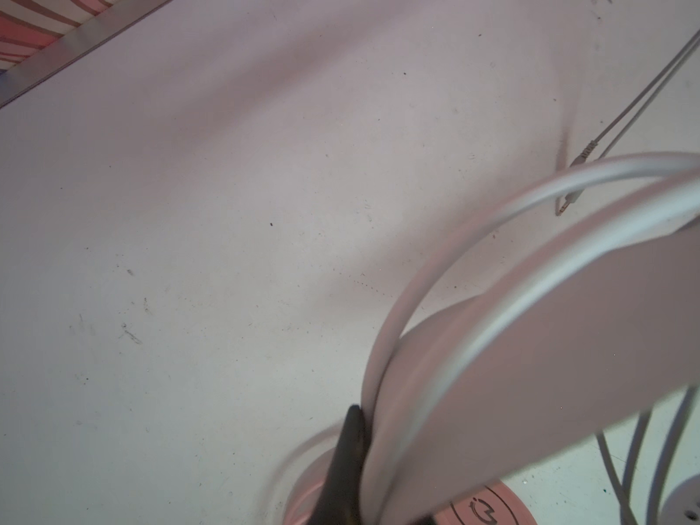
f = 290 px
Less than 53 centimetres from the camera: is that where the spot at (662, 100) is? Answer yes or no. yes
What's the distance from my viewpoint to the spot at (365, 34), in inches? About 9.8 inches.
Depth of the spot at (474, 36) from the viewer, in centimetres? I'd say 24.4 centimetres.
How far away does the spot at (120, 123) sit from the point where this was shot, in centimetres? Approximately 26.3 centimetres.
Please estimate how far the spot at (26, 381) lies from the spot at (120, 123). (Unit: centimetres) Roughly 22.7 centimetres in a straight line.
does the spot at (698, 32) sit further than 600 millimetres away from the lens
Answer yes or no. no
